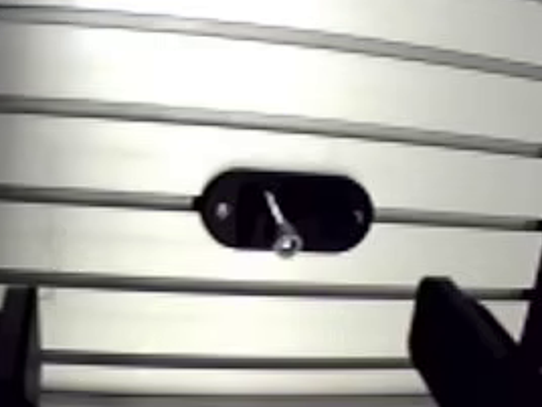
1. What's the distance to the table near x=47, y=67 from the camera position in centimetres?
Around 40.0 cm.
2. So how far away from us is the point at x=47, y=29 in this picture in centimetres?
Depth: 39.4 cm.
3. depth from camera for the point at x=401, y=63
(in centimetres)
Looks like 45.5 cm.
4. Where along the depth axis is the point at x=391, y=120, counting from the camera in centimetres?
Approximately 46.2 cm.
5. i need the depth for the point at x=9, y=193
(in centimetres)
Around 41.7 cm.
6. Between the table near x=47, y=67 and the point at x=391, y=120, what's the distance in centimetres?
I'd say 20.2 cm.
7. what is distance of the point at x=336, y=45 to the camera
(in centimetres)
It's 44.6 cm away.
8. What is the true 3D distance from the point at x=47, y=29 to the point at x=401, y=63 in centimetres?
Best guess: 20.6 cm.
